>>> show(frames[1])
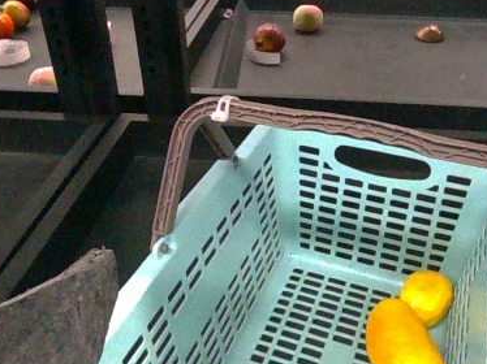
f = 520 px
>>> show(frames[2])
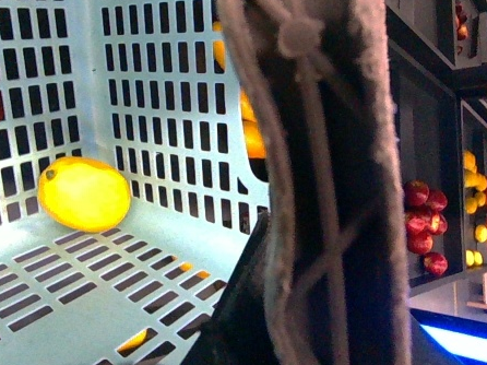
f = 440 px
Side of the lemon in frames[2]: left.
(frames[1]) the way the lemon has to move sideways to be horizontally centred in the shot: left.
